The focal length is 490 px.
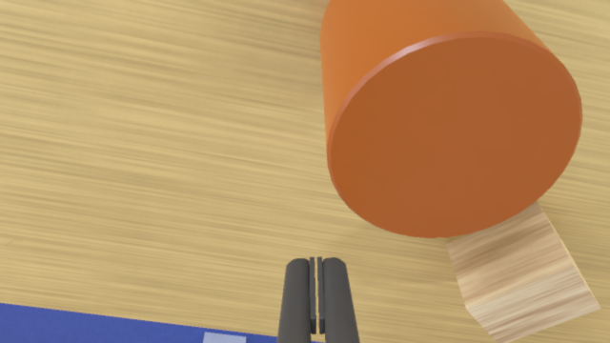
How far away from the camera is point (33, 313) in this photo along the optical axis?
70.05 inches

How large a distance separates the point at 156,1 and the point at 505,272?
15.5 cm

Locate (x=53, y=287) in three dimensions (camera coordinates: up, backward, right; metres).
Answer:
(-0.055, -0.229, -0.118)

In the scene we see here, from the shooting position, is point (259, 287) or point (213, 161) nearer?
point (213, 161)

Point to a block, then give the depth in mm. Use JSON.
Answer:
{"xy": [519, 276], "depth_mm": 180}

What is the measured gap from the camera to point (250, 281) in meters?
0.227

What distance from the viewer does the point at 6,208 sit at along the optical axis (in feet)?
0.651

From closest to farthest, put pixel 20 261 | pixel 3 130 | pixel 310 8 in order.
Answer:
pixel 310 8 < pixel 3 130 < pixel 20 261

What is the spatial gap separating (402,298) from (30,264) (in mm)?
173

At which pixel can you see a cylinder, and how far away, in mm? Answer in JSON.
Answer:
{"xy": [442, 113], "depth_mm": 99}

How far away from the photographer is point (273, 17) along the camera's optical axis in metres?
0.150

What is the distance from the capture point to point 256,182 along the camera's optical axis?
190 millimetres

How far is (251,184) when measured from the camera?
0.191 m

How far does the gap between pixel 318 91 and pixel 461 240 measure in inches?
3.71

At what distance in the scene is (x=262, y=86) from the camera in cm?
16.4

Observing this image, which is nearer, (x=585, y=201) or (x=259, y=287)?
(x=585, y=201)

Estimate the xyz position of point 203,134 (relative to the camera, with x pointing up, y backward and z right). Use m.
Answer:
(0.013, -0.176, -0.037)

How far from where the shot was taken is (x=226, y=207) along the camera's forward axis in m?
0.198

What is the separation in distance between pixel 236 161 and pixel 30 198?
0.086 m
